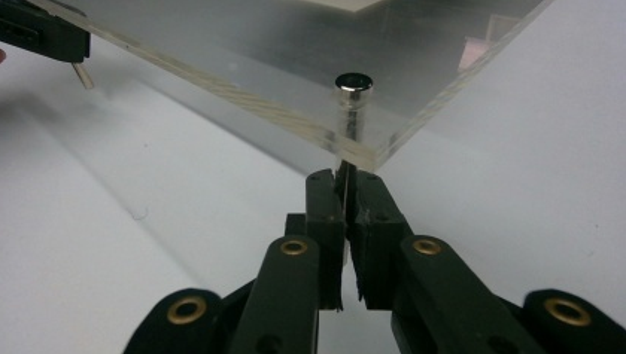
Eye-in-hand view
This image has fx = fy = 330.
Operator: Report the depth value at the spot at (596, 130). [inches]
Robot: 6.0 inches
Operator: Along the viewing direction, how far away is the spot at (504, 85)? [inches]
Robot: 7.0 inches
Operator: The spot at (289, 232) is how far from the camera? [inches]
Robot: 3.3 inches
